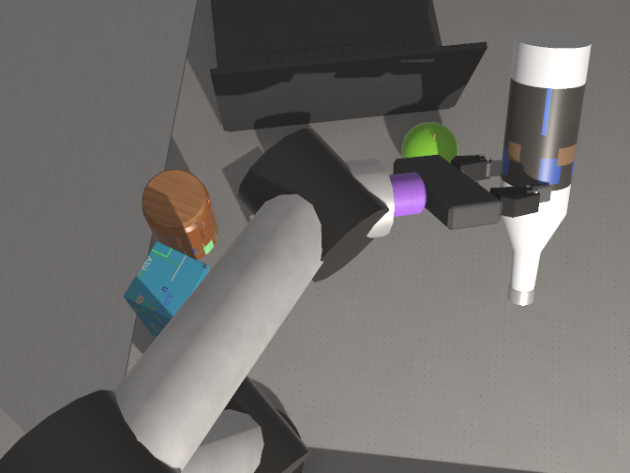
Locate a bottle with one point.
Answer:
(541,143)

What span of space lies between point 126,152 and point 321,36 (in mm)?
1066

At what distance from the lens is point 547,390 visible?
110.4 cm

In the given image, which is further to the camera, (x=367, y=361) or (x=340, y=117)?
(x=340, y=117)

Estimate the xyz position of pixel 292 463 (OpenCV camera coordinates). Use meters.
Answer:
(-0.023, 0.231, 0.851)

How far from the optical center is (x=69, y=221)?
2141mm

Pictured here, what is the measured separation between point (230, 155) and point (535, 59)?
53.0 cm

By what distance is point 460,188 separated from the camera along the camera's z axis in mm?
841

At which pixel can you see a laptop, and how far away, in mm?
(337, 76), 1069 mm

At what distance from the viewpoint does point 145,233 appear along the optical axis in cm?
213.3

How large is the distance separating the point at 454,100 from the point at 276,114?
0.263 metres

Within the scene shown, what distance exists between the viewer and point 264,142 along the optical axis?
122.7 cm

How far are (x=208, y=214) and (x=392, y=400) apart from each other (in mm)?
343

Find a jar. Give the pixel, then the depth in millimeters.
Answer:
(180, 212), 1045 millimeters

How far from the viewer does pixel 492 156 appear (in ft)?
4.015

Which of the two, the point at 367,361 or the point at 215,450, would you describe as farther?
the point at 367,361

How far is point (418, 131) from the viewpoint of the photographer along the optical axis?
3.804ft

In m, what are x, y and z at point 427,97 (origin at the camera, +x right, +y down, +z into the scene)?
(0.160, -0.199, 1.186)

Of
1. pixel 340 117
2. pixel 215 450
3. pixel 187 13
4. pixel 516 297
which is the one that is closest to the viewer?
pixel 215 450

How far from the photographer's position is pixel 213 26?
4.251ft
